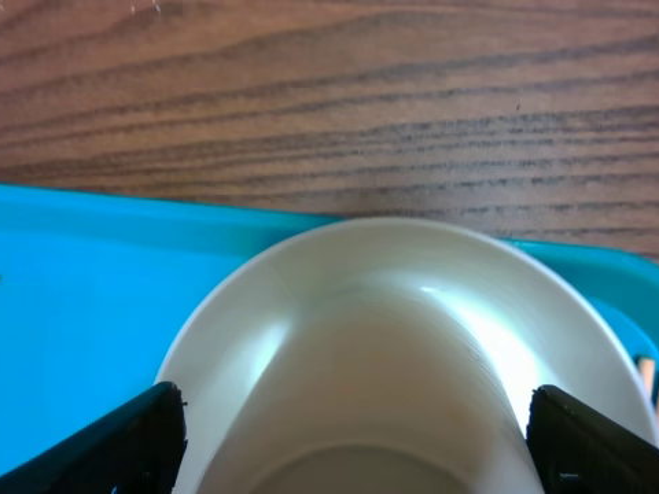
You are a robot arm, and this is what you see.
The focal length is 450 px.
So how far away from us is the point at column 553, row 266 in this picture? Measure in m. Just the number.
0.130
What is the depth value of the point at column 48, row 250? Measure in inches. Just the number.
6.6
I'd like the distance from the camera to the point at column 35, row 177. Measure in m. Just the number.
0.172
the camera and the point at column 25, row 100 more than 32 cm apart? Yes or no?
no
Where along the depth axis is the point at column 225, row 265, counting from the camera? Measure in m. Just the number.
0.156
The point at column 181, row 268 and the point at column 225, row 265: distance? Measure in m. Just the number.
0.016
